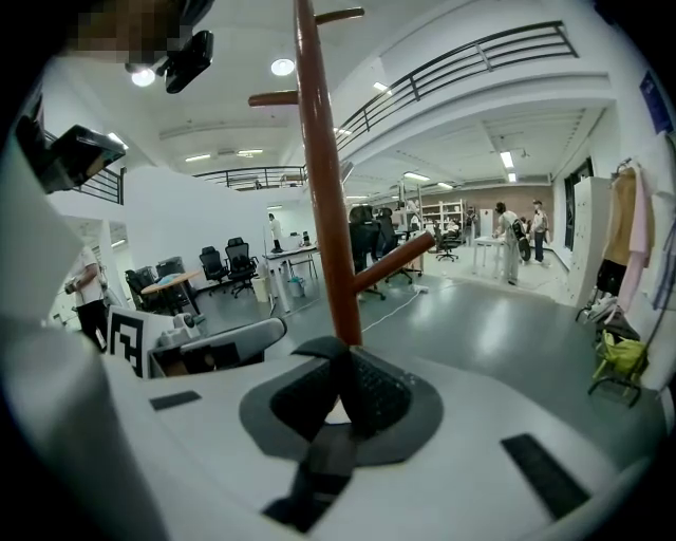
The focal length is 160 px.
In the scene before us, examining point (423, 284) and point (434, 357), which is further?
point (423, 284)

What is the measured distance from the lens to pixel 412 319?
154.7 cm

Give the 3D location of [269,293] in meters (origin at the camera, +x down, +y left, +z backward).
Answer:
(0.387, 1.182, -2.409)

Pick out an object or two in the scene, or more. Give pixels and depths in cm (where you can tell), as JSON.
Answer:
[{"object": "rack trunk", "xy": [325, 191], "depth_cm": 13.3}, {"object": "black strap", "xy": [322, 470]}]

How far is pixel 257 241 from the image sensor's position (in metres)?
4.035

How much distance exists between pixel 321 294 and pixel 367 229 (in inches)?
50.47

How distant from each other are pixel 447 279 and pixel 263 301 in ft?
10.163

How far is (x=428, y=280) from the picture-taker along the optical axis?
2.458 meters

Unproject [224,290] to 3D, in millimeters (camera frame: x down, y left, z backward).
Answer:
(487, 2774, -3195)

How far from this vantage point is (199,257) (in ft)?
9.942

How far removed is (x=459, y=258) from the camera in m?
4.238

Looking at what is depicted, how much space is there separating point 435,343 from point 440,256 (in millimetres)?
4253

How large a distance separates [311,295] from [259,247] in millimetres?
2608

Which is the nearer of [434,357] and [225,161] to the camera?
[434,357]

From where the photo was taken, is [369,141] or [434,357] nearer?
[434,357]

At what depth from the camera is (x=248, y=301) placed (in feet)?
8.056

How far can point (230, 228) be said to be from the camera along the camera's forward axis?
361.1 centimetres

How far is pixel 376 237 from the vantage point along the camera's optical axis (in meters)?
1.833
